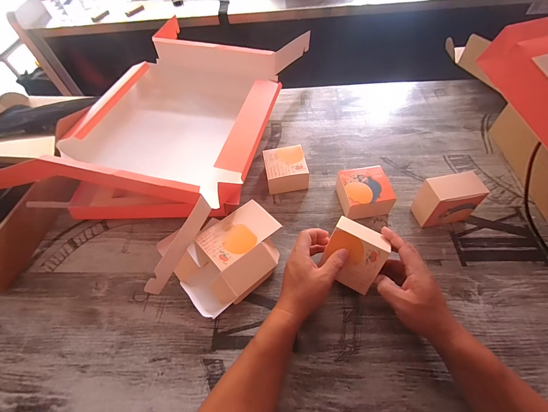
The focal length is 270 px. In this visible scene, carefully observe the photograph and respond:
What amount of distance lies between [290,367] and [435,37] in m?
1.295

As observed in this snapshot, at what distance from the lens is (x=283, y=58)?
79.0 centimetres

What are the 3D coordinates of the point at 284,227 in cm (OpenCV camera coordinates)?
(2.2, 4.4, 54.2)

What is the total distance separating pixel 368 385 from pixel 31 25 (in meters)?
1.544

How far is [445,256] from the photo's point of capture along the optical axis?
19.00 inches

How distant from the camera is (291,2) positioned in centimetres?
114.4

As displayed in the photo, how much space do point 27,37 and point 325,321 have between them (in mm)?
1440

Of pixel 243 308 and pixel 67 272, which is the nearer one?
pixel 243 308

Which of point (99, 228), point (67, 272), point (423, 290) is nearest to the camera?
point (423, 290)

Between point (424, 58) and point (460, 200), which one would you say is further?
point (424, 58)

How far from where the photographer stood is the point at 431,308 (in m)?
0.346

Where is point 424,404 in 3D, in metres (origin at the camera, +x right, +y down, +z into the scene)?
(0.204, 0.269, 0.369)

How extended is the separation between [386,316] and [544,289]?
262 mm

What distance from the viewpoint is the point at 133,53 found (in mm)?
1638

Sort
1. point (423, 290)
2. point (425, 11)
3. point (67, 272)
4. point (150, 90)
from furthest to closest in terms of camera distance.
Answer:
point (425, 11) > point (150, 90) > point (67, 272) > point (423, 290)

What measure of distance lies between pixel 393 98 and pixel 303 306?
629 millimetres

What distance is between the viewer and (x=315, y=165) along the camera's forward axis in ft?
2.051

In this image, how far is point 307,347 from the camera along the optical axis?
420mm

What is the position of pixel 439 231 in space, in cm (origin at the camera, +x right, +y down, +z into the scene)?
(31.1, 4.8, 51.2)

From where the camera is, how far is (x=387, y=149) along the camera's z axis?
0.641 meters

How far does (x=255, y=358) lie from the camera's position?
346 millimetres

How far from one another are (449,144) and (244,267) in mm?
552

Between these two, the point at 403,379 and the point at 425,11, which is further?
the point at 425,11
